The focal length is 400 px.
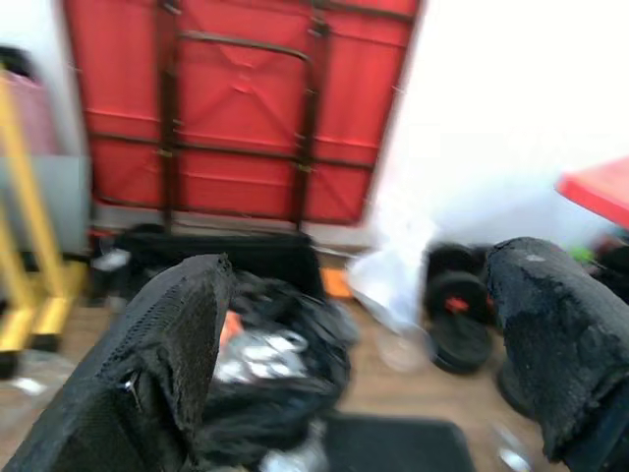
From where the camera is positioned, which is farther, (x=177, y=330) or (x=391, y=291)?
(x=391, y=291)

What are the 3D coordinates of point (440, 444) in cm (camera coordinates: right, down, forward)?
(31.2, 52.8, 99.2)

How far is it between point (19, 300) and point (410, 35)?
4.077 ft

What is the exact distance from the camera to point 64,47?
1.047m

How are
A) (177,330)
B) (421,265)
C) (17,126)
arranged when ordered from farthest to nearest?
(421,265), (17,126), (177,330)

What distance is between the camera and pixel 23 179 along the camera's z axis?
2.993ft

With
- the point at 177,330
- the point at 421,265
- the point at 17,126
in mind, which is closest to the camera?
the point at 177,330

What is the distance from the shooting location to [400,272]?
49.47 inches

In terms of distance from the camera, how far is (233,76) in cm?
107.0

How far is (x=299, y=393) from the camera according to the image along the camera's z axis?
85.4 cm

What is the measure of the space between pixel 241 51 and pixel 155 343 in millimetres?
1091

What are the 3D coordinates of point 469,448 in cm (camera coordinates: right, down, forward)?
(38.6, 54.2, 100.0)

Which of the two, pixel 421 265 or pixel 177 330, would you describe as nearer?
pixel 177 330

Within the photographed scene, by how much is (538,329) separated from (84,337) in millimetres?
1234

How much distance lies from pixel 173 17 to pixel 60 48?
34.2 centimetres

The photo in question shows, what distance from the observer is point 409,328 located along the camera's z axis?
125.2cm

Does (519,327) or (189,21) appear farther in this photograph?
(189,21)

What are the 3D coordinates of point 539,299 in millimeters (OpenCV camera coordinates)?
(44, 13, 78)

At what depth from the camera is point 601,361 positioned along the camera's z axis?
67 mm

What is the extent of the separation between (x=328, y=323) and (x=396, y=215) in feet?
1.755

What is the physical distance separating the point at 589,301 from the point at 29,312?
4.195 feet

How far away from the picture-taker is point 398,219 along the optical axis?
132.3 cm

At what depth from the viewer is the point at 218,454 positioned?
2.739ft
